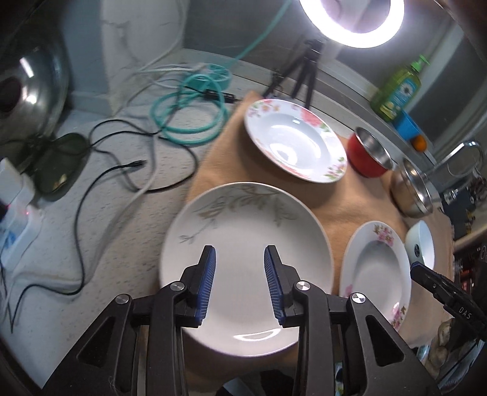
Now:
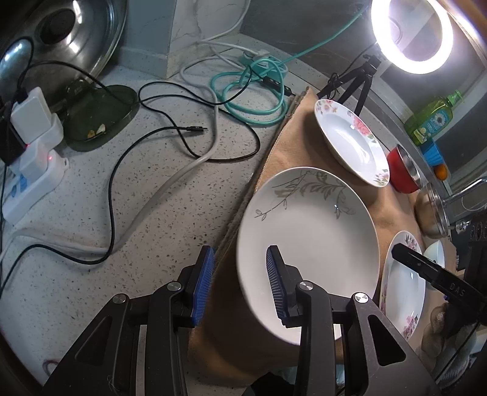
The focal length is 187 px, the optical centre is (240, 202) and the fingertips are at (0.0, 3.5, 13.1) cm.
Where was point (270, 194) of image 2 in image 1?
[193, 218]
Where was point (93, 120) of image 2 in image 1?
[56, 171]
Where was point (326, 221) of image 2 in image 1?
[264, 231]
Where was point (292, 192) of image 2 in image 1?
[220, 211]
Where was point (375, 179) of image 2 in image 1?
[327, 173]
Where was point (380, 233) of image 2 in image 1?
[340, 230]
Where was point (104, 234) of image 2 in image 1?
[77, 269]
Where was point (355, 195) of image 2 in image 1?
[294, 199]
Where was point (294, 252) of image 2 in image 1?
[229, 268]
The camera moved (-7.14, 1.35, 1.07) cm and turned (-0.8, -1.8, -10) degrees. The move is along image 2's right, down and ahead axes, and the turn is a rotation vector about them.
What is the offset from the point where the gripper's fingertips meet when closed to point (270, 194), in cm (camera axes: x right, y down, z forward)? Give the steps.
Match in image 1: (193, 218)
Lens distortion: small
With the camera's turn undone = (193, 218) rotated by (0.8, 1.8, 10) degrees = (197, 207)
Disparity in x = 197 - 270 = -73 px
Pixels from centre = 197 - 240 = -43 px
Depth = (focal length * move right - pixels from centre * move ahead) / disparity = (187 * (-7.14) - (-43) * 1.07) / (-73) = (-1335.18 - (-46.01)) / (-73) = -1289.17 / (-73) = 17.7 cm
Right of the camera = (x - centre x) * depth / focal length = (270 - 240) * 17.7 / 187 = 2.8 cm
Down from the camera = (y - centre y) * depth / focal length = (194 - 202) * 17.7 / 187 = -0.8 cm
From the fingertips = (right, down, depth) - fingertips = (2.8, -0.8, 17.7) - (0.0, 3.5, 13.1) = (2.8, -4.3, 4.6) cm
Between the fingers? no
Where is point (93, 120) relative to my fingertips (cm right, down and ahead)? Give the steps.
Match in image 1: (56, 171)
Lens distortion: too large to triangulate
Depth: about 18.6 cm
Right of the camera: about -21.0 cm
Down from the camera: about -11.7 cm
From the fingertips = (right, down, depth) - fingertips = (-21.0, -11.7, 18.6) - (0.0, 3.5, 13.1) = (-21.0, -15.2, 5.5) cm
Between the fingers? no
